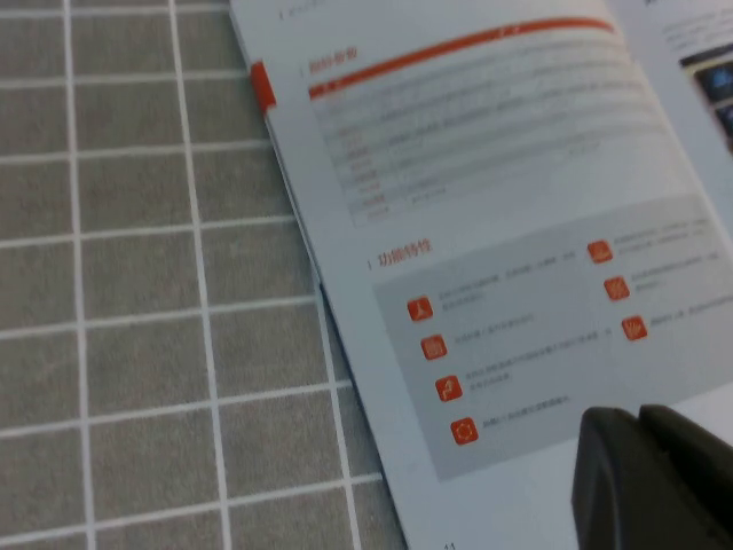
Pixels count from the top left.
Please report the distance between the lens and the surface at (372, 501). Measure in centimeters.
The depth is 27.3 cm.
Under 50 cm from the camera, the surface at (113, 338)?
yes
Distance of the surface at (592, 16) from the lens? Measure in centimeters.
It's roughly 33.8 cm from the lens.
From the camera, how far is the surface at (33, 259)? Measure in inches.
I'd say 11.2 in.
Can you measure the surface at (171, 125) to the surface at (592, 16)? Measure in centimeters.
Estimated: 20.8 cm.
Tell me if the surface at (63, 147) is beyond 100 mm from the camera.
yes
